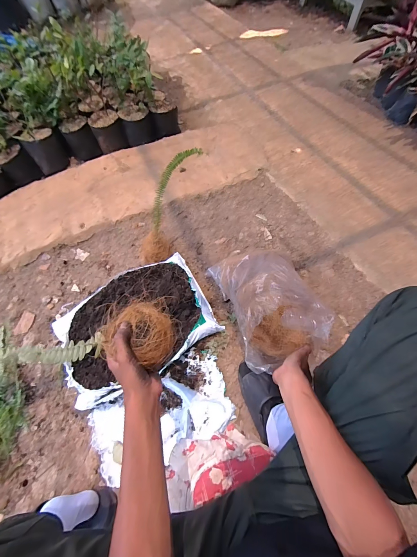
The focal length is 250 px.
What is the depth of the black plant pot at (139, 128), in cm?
130.2
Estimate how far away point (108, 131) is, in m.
1.24
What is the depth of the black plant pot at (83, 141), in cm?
130.6
